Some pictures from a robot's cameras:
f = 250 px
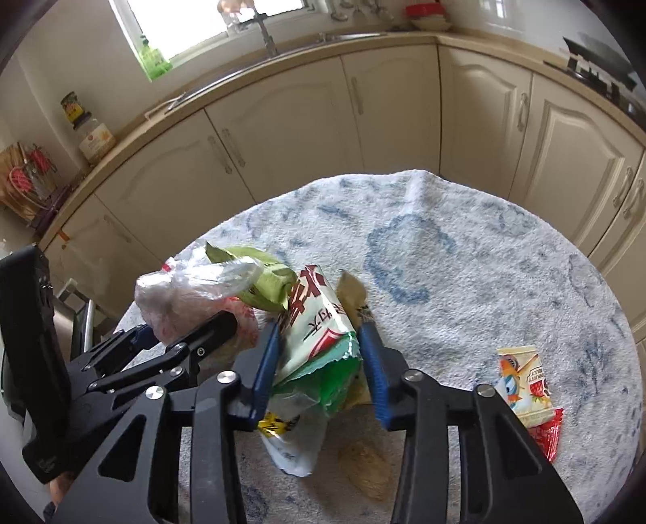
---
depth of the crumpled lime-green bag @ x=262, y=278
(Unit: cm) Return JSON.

{"answer_cm": 14.1}

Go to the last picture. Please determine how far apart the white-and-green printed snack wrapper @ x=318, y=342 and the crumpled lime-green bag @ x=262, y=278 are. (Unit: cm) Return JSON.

{"answer_cm": 5.7}

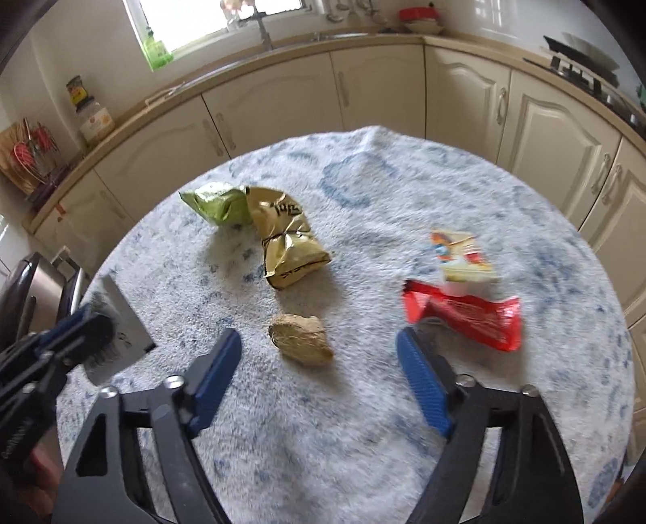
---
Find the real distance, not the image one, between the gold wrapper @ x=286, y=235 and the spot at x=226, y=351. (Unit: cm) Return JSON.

{"answer_cm": 7.9}

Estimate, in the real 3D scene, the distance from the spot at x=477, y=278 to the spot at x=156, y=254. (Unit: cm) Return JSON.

{"answer_cm": 25.6}

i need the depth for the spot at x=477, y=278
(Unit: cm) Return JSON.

{"answer_cm": 10.3}

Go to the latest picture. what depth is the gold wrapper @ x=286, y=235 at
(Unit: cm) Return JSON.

{"answer_cm": 15.0}

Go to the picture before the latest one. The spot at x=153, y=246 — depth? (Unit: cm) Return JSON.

{"answer_cm": 73.4}

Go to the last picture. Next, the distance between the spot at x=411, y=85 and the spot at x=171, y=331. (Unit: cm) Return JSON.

{"answer_cm": 107.2}

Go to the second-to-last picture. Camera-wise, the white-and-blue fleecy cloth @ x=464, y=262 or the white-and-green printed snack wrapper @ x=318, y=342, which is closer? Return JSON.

{"answer": "white-and-green printed snack wrapper"}

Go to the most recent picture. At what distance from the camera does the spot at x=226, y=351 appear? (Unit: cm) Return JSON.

{"answer_cm": 9.5}

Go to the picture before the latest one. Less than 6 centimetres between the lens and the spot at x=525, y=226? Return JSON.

{"answer": false}

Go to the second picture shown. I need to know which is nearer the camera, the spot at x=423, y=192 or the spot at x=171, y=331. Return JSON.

{"answer": "spot at x=171, y=331"}

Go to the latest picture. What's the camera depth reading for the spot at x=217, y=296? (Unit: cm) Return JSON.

{"answer_cm": 16.2}

